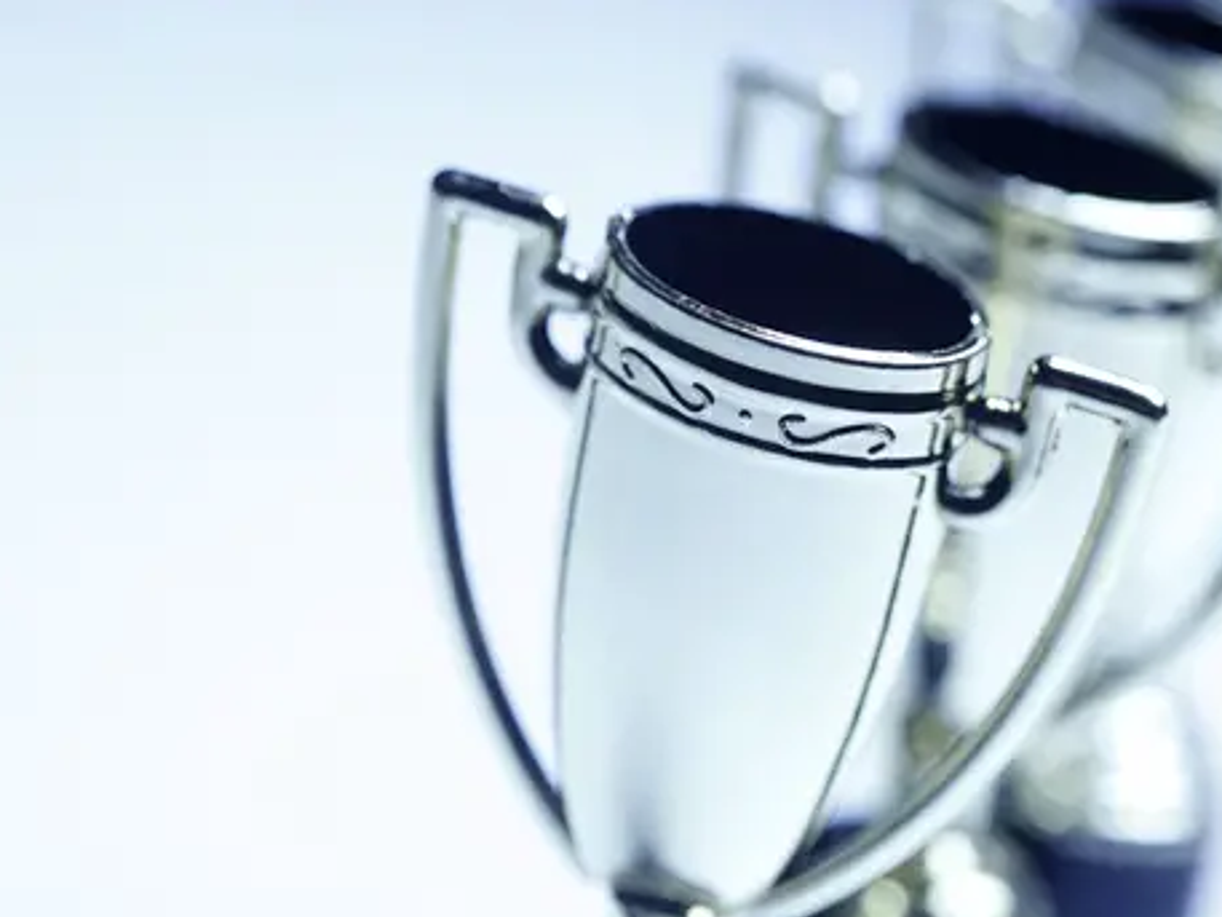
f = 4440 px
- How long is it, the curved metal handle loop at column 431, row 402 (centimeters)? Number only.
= 4.8
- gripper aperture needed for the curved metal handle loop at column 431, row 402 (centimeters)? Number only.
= 1.2
